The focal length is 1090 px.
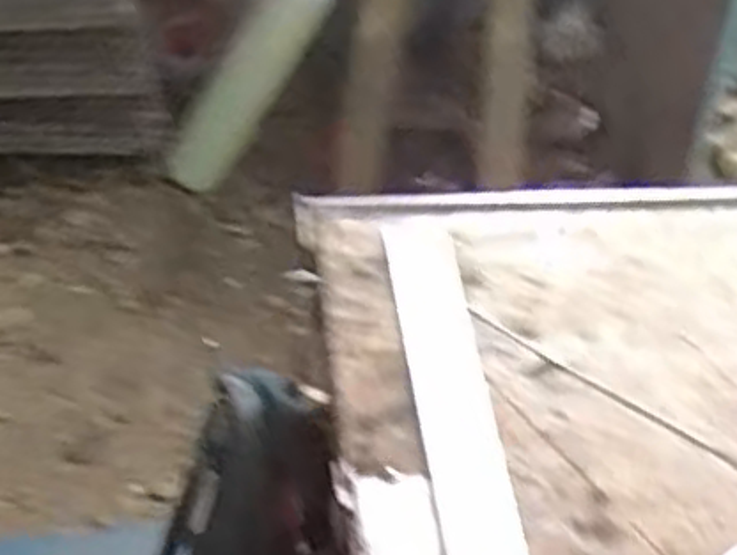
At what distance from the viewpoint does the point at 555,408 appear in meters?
0.771

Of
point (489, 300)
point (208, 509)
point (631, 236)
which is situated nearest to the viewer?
point (489, 300)

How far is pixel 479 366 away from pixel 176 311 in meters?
1.477

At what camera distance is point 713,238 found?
3.185 feet

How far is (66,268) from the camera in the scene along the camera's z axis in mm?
2542

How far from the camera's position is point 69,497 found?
181.7 centimetres

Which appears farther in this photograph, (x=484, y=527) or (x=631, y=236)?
(x=631, y=236)

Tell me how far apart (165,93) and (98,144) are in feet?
0.681

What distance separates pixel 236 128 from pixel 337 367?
1799mm

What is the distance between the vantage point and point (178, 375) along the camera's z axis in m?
2.075

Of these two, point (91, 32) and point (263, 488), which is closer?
point (263, 488)

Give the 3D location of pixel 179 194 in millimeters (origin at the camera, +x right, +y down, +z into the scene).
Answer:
(-439, -192, 2635)

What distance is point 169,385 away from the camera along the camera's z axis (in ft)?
6.699

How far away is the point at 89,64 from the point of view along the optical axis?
8.581 ft

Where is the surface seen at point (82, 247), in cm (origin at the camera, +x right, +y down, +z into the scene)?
(-64.0, -6.4, 254.2)

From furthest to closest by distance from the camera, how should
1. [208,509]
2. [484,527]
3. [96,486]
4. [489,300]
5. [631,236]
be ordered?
[96,486]
[208,509]
[631,236]
[489,300]
[484,527]

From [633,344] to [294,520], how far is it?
413 mm

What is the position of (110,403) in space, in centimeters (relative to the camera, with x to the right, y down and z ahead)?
(-46.7, 23.1, 202.5)

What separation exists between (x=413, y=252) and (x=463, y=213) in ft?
0.312

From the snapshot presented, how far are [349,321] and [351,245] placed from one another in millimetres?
126

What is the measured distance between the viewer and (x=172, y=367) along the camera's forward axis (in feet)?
6.879

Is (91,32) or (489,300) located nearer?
(489,300)

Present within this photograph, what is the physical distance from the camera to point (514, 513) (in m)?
0.675
